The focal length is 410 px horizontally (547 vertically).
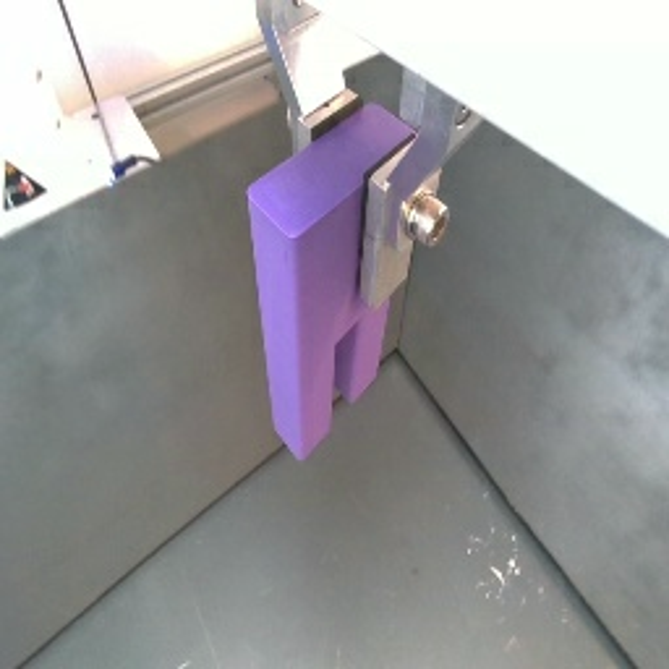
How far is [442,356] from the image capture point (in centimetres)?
39.9

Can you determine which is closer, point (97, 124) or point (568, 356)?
point (568, 356)

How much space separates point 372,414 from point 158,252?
0.222m

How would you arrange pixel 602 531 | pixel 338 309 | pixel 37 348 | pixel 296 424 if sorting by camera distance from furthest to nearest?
pixel 602 531 > pixel 37 348 > pixel 296 424 > pixel 338 309

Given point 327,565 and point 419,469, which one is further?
point 419,469

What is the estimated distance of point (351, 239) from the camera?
13.8 cm

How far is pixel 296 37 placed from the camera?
0.126 metres

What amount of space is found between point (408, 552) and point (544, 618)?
0.111m

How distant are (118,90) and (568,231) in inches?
26.45

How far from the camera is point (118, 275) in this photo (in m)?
0.302

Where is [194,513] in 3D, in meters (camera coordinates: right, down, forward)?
(-0.112, 0.112, 0.345)

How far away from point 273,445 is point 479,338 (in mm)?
204

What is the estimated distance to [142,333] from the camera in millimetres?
312

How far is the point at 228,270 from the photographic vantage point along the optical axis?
33.8 cm

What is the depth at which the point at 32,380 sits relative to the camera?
28.2cm

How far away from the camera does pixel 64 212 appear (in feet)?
0.928

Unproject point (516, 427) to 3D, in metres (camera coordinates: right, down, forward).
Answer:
(0.165, 0.059, 0.355)

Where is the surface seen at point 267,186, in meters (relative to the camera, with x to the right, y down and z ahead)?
(-0.018, -0.035, 0.126)

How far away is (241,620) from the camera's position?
1.040 feet

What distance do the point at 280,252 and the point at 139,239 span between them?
22.5cm

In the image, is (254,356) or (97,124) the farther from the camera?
(97,124)

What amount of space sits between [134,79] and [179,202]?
470 millimetres

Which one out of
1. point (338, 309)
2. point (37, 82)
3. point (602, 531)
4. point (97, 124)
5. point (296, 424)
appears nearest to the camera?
point (338, 309)
